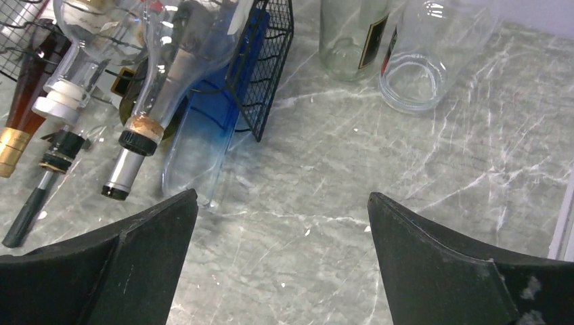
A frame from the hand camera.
- If this shot were displayed mirrored, like a selfie preview, is the black cap at <138, 143> on the left or right of the black handle?
= left
- If the gripper drifted off the black handle and ended up over the black cap at <138, 143>, which way did it drift, right or left?
= right
- Would a student be correct in claiming the camera is closer to the black handle than to the black cap at <138, 143>?
= no
- If you convert top-origin pixel y to y-up coordinates using y' = height - y, which has the smaller y', the black handle or the black cap at <138, 143>?
= the black handle
